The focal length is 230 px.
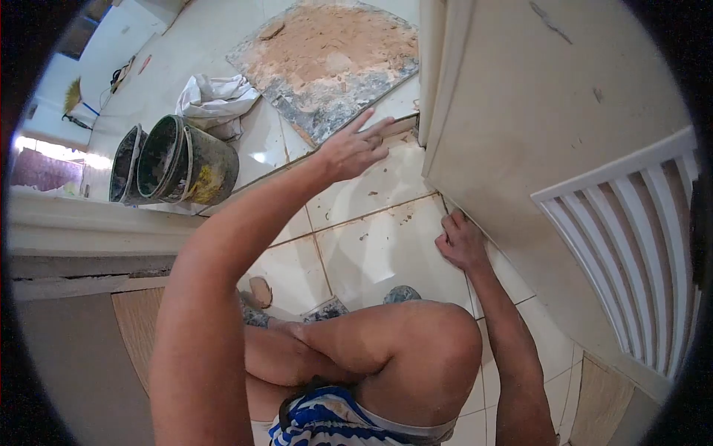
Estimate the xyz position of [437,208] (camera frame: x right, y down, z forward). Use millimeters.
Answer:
(168, -49, 469)

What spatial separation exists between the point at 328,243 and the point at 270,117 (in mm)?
337

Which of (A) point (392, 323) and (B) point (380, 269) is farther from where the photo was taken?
(B) point (380, 269)

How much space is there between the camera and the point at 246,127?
488 mm

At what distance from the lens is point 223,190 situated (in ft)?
1.499

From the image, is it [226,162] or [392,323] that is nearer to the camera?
[392,323]

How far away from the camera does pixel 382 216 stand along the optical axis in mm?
494

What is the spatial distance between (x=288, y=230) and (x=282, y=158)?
0.174 metres

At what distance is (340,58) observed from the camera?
0.428 m

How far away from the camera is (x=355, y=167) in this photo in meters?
0.386

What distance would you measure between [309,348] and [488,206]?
18.42 inches

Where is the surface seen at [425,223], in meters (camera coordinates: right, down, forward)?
(0.143, -0.017, 0.474)

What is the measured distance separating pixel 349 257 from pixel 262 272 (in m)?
0.239

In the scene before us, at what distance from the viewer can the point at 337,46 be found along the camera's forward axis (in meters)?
0.431

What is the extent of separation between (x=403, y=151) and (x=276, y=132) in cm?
29.2

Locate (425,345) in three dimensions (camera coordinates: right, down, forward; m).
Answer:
(0.085, 0.144, 0.255)

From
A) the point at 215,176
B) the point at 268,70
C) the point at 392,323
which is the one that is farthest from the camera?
the point at 268,70

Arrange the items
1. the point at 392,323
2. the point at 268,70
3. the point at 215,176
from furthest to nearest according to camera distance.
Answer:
the point at 268,70, the point at 215,176, the point at 392,323

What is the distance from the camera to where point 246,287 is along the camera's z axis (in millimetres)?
553

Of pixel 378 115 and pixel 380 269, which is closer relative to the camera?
pixel 378 115

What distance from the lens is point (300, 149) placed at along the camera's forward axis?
0.458m

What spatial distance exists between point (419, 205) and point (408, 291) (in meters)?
0.184

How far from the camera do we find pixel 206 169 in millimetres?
382
